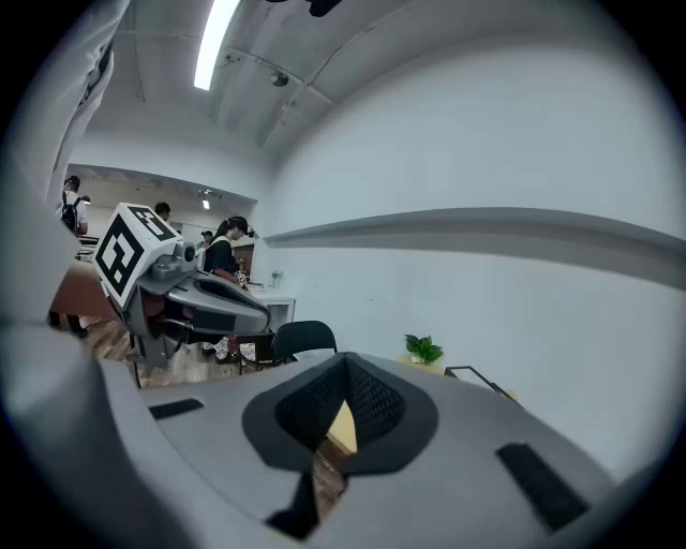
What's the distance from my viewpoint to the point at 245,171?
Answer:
I'd estimate 2554 millimetres.
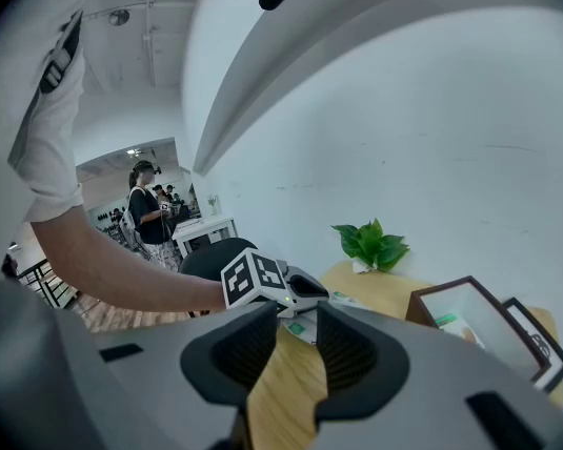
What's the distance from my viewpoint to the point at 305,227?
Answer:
I'd estimate 662 millimetres.
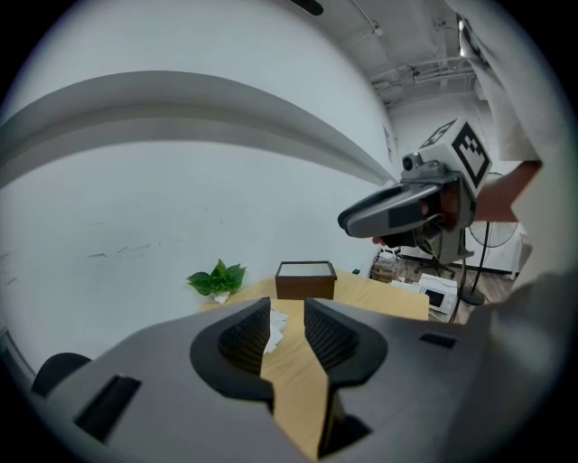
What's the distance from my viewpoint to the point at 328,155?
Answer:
I'd estimate 877 millimetres.
